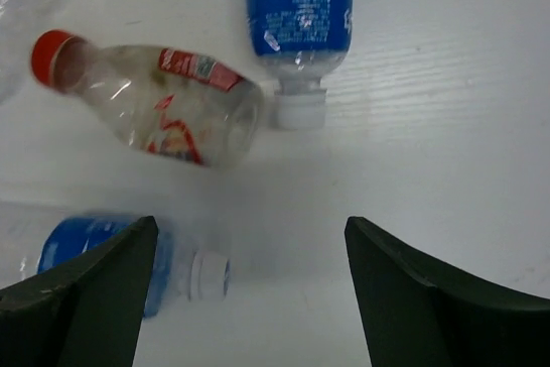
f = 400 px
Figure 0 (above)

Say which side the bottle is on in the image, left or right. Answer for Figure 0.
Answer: left
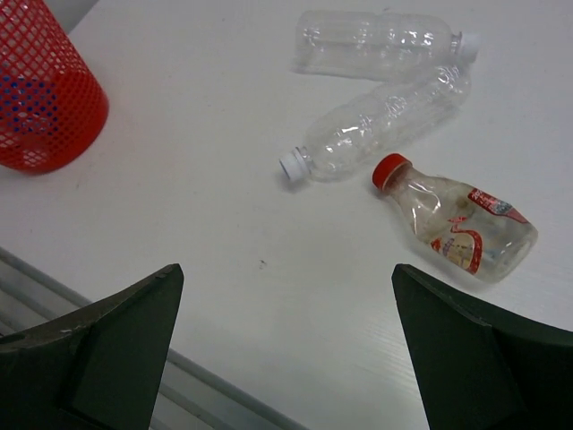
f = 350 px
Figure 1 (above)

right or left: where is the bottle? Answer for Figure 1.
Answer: right
